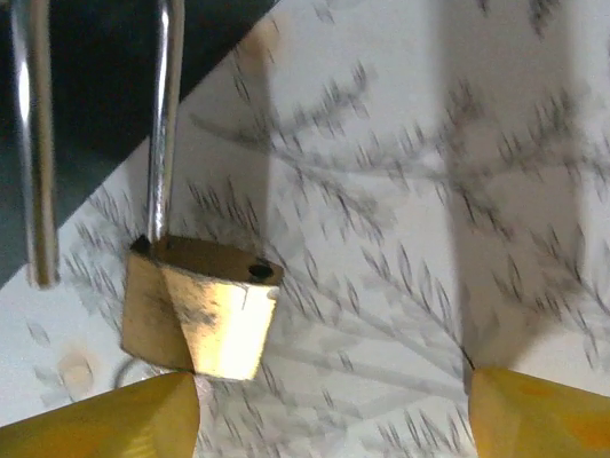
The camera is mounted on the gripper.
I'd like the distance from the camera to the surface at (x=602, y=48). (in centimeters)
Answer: 8.9 centimeters.
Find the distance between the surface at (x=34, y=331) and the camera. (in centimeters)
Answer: 11.7 centimeters.
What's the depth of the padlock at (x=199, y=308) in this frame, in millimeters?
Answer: 91 millimeters.
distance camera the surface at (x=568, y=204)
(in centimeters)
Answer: 9.0 centimeters.
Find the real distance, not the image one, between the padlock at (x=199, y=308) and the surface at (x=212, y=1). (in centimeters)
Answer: 6.9 centimeters.
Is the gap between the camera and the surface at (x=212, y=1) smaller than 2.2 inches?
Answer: No.
